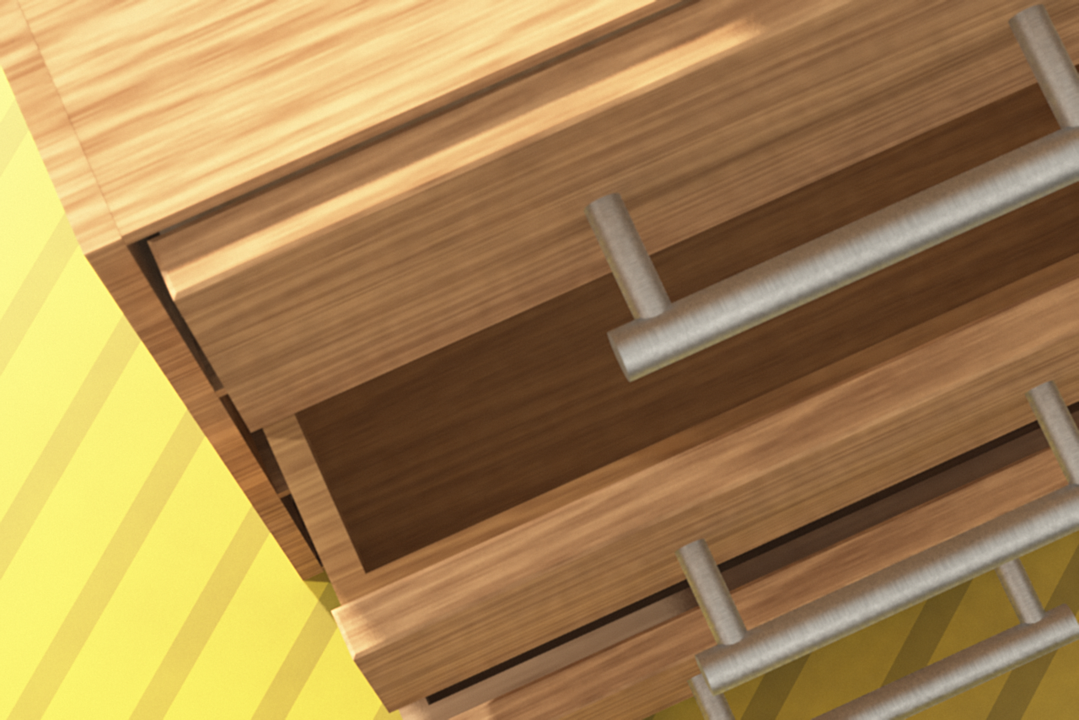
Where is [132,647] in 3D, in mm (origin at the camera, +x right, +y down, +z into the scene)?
(-127, 90, 1027)

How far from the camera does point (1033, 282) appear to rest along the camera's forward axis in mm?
765

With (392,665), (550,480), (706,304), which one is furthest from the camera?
(550,480)

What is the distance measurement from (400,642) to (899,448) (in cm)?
14.1

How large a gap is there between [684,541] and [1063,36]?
16.0 centimetres

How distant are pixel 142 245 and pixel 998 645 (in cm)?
35.7

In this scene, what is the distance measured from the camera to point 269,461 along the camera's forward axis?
2.875 ft

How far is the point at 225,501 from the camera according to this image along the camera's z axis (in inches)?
40.77

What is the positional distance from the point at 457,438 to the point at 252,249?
0.293 meters

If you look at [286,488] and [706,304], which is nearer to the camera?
[706,304]

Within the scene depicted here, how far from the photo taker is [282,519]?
912 millimetres

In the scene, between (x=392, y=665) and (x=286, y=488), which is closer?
(x=392, y=665)

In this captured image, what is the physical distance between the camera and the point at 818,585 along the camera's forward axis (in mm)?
878

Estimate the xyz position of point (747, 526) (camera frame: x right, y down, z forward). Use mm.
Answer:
(51, 41, 813)

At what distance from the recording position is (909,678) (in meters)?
0.940

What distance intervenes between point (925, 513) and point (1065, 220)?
8.7cm

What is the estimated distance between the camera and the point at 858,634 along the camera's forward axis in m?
1.025

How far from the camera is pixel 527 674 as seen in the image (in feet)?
2.956

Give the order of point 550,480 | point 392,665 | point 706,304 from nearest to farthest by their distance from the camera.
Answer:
point 706,304 < point 392,665 < point 550,480

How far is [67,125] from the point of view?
1.902ft

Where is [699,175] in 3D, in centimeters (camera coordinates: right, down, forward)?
(3.3, -3.8, 67.4)

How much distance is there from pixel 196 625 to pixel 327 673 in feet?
0.143
